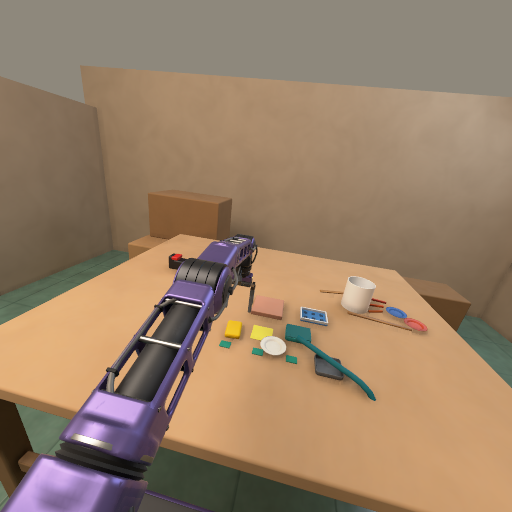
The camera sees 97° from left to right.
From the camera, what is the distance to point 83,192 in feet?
8.88

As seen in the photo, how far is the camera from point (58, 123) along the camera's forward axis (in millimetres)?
2305

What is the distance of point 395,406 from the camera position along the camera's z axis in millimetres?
670

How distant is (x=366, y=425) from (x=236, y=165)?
2569 mm

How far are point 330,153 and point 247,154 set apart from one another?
2.967ft

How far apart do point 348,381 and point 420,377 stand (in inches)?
10.82

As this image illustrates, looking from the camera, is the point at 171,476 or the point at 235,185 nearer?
the point at 171,476

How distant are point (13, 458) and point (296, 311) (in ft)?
3.89

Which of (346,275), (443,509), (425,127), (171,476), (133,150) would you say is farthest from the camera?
(133,150)

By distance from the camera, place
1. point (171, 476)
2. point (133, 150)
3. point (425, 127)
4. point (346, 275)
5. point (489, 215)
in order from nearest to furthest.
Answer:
point (171, 476) → point (346, 275) → point (425, 127) → point (489, 215) → point (133, 150)

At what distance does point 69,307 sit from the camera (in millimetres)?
909

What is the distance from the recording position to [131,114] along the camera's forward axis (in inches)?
103.94

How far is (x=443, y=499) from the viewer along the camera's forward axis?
18.92 inches

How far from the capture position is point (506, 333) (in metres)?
2.38

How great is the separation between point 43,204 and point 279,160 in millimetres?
2489

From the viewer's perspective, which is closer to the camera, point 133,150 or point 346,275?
point 346,275

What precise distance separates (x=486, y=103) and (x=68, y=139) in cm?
412.4

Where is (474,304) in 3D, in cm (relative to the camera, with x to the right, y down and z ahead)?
(258.2, 57.3, 267.4)

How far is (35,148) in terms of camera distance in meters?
2.15

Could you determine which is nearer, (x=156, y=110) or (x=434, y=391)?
(x=434, y=391)

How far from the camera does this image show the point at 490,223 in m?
2.37

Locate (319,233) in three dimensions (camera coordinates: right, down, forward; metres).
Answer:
(0.762, -0.270, 2.717)

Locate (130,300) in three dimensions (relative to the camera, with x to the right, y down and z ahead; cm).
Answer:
(-55.4, 19.6, 99.9)
